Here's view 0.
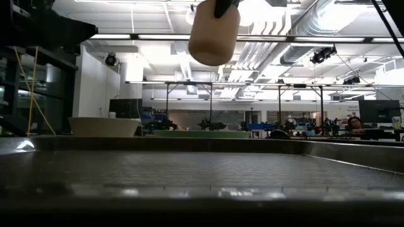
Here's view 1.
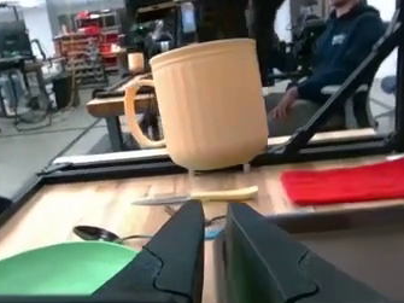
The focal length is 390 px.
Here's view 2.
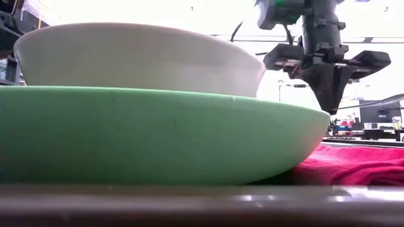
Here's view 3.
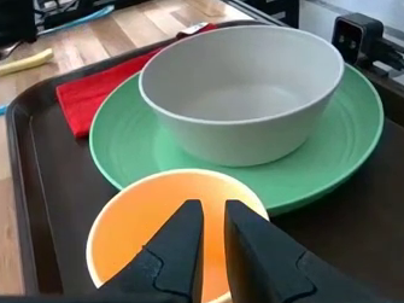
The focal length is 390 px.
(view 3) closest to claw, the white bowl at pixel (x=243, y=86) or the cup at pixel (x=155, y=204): cup
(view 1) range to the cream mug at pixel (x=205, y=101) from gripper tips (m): 0.180
